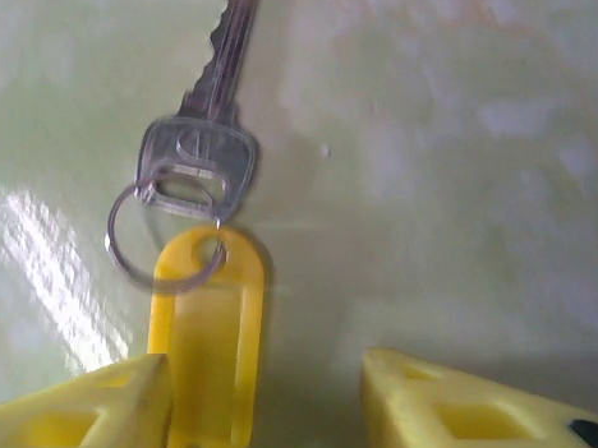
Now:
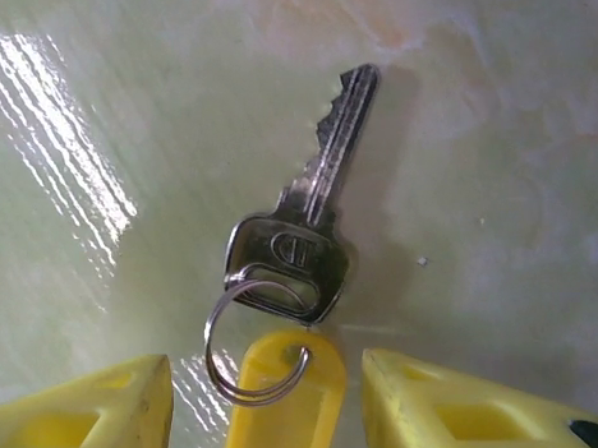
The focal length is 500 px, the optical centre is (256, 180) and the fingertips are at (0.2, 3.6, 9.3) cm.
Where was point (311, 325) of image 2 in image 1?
[223, 220]
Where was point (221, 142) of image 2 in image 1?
[130, 63]
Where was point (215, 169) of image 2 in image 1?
[126, 87]
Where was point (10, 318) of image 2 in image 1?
out of view
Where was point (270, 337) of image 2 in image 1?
[182, 236]
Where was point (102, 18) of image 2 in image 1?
out of view
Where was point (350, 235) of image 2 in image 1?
[251, 127]
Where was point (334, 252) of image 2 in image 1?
[236, 140]
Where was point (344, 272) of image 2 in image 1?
[247, 159]
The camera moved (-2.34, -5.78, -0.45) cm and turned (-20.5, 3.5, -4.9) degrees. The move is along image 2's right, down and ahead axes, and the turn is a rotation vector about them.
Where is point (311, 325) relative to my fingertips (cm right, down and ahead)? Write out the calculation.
Same point in image 1: (223, 220)
Lens distortion: small
Without the rotation = (223, 220) rotated by (20.5, -3.5, 4.9) degrees = (195, 33)
Parallax in y = 33 - 325 = -292 px
Pixels from centre = 33 - 180 = -147 px
Depth = (focal length × move down - pixels from centre × move ahead) / parallax = (500 × (-5.78) - (-147) × (-0.45)) / (-292) = (-2890 - 66.15) / (-292) = -2956.15 / (-292) = 10.1 cm
Right of the camera = (x - centre x) × depth / focal length = (311 - 256) × 10.1 / 500 = 1.1 cm
Down from the camera = (y - centre y) × depth / focal length = (325 - 180) × 10.1 / 500 = 2.9 cm
From the fingertips = (right, down, depth) - fingertips = (1.1, 2.9, 10.1) - (0.2, 3.6, 9.3) = (0.9, -0.7, 0.8) cm
Is that point where the fingertips would close? maybe
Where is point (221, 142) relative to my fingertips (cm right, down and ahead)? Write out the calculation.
Same point in image 1: (130, 63)
Lens distortion: small
Without the rotation = (130, 63) rotated by (20.5, -3.5, 4.9) degrees = (92, -173)
Parallax in y = -173 - 142 = -315 px
Pixels from centre = -173 - 180 = -353 px
Depth = (focal length × move down - pixels from centre × move ahead) / parallax = (500 × (-5.78) - (-353) × (-0.45)) / (-315) = (-2890 - 158.85) / (-315) = -3048.85 / (-315) = 9.7 cm
Right of the camera = (x - centre x) × depth / focal length = (221 - 256) × 9.7 / 500 = -0.7 cm
Down from the camera = (y - centre y) × depth / focal length = (142 - 180) × 9.7 / 500 = -0.7 cm
From the fingertips = (right, down, depth) - fingertips = (-0.7, -0.7, 9.7) - (0.2, 3.6, 9.3) = (-0.9, -4.3, 0.4) cm
Is that point where the fingertips would close? no
